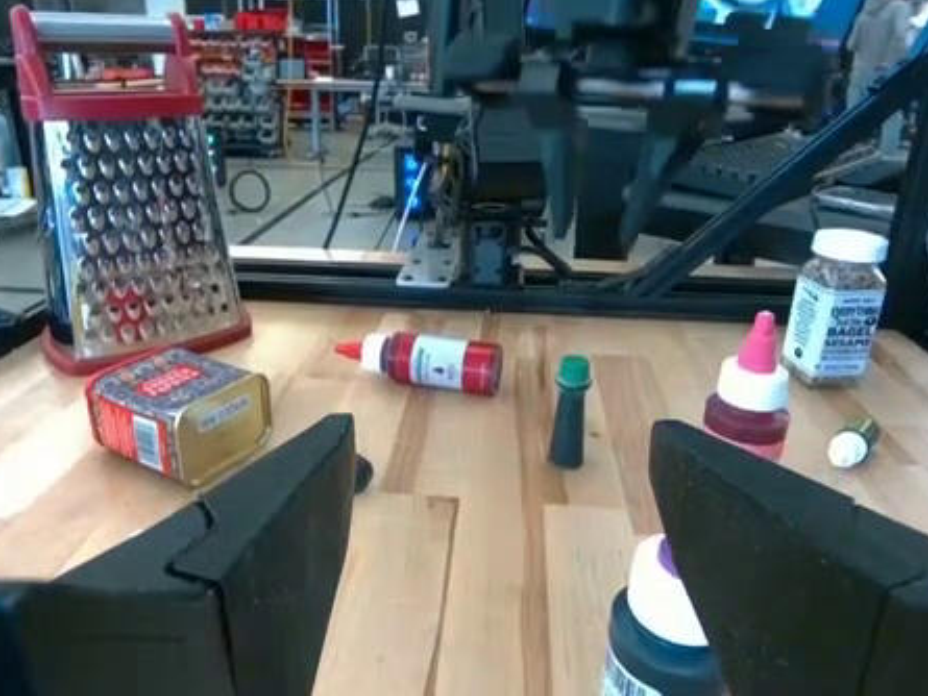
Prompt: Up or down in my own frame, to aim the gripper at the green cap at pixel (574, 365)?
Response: To aim directly at the green cap at pixel (574, 365), the end effector must shift, in its own frame, down.

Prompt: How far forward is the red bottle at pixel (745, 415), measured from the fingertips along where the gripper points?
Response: 6.2 in.

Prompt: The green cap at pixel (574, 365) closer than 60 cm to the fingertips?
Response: yes

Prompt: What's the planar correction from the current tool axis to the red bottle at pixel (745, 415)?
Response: Move 4.6 in to the right and 3.0 in down.

